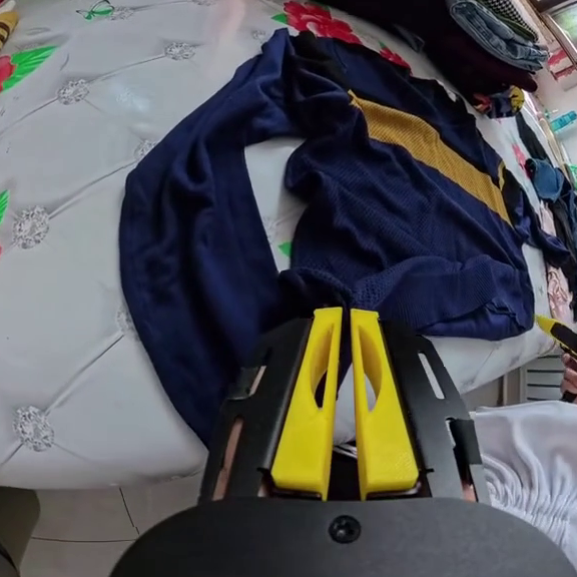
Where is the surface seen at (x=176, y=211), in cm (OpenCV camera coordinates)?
(-9.1, -6.1, 21.8)

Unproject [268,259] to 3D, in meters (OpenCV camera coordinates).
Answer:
(-0.018, -0.025, 0.254)

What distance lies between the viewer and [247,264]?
9.70 inches

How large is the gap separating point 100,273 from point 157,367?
0.085 meters

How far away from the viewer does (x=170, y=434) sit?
0.627 ft

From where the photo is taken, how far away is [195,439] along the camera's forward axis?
19.8cm

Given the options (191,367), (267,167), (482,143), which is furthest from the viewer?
(482,143)

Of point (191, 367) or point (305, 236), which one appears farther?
point (305, 236)

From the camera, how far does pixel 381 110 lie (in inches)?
13.59

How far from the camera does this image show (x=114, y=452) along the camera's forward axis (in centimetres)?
17.0

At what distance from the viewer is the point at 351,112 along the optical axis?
0.281 metres

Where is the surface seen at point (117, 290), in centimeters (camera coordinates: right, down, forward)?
(-13.3, -0.1, 20.2)

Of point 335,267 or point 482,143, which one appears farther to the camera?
point 482,143

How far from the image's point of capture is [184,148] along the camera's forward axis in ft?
0.732

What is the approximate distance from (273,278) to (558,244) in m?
0.890

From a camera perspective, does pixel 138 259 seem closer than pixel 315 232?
Yes

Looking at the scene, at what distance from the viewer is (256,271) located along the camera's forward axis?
247 millimetres

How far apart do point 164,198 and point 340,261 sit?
0.577 feet

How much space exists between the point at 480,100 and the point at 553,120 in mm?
1776

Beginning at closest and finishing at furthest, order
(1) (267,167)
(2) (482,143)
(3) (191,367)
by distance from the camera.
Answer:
(3) (191,367) → (1) (267,167) → (2) (482,143)

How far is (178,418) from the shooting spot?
19.6 centimetres

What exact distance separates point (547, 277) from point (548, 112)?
1.905m

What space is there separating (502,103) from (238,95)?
0.755 meters
